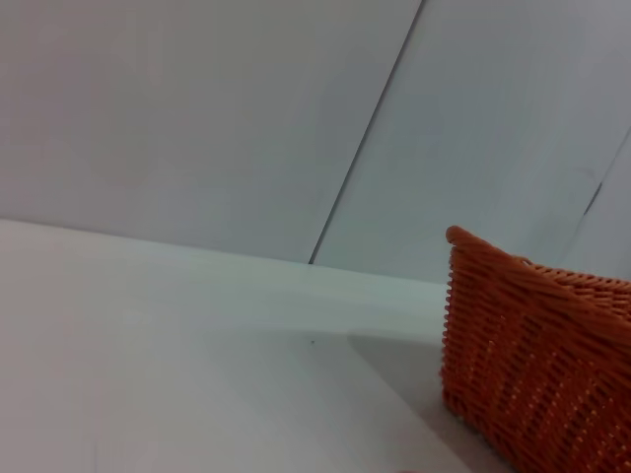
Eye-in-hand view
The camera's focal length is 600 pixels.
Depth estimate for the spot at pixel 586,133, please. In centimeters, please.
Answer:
59cm
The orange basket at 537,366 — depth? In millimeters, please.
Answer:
290mm
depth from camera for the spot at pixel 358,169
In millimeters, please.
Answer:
475mm
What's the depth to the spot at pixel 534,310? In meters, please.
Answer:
0.29m
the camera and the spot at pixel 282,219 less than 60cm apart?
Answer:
yes
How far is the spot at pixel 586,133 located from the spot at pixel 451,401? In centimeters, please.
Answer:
37cm
